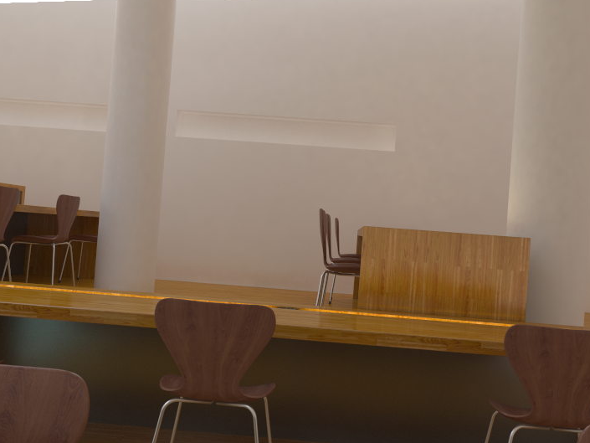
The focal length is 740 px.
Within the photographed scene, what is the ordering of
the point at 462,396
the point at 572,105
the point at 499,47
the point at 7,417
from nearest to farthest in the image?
the point at 7,417 → the point at 462,396 → the point at 572,105 → the point at 499,47

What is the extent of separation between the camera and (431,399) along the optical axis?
3.30 metres

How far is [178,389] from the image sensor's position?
2.41 meters

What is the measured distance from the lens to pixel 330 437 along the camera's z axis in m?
3.34

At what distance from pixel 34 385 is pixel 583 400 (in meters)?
1.79

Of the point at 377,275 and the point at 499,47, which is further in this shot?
the point at 499,47

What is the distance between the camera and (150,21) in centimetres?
530

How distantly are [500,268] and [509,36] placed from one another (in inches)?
168

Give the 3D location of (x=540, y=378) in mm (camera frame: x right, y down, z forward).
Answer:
(777, 496, 2332)

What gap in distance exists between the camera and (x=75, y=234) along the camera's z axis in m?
6.71

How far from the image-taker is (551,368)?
2.32 m

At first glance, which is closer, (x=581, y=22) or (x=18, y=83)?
(x=581, y=22)

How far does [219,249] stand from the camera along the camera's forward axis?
7135 mm

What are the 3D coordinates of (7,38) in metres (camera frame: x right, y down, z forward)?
(-2.80, -1.78, 7.33)

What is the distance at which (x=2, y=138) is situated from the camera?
7313mm

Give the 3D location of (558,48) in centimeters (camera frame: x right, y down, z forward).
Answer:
(135, -89, 377)

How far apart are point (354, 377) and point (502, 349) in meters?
0.92

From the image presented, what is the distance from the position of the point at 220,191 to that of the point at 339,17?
2020 mm

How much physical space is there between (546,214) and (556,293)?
1.32ft

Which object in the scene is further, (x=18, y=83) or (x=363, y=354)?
(x=18, y=83)

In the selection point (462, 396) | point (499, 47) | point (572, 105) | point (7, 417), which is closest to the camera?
point (7, 417)

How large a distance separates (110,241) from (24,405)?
13.8ft

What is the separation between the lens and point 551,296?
147 inches
